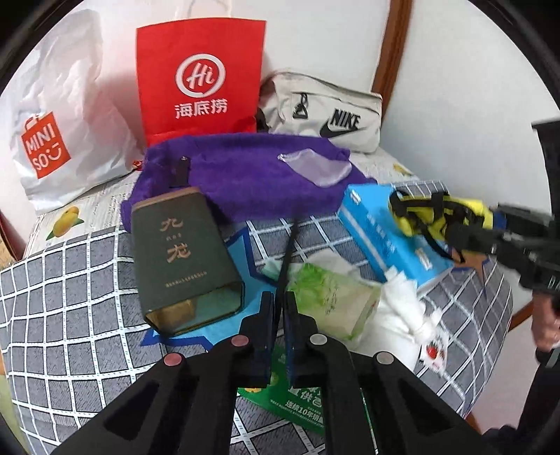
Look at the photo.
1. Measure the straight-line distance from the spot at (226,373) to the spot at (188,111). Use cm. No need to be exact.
about 40 centimeters
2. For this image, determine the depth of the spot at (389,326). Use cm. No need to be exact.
about 15 centimeters
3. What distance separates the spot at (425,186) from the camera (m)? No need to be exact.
about 0.40 meters
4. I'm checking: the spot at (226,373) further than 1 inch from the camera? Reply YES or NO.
YES
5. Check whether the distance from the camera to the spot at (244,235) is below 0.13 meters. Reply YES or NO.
NO
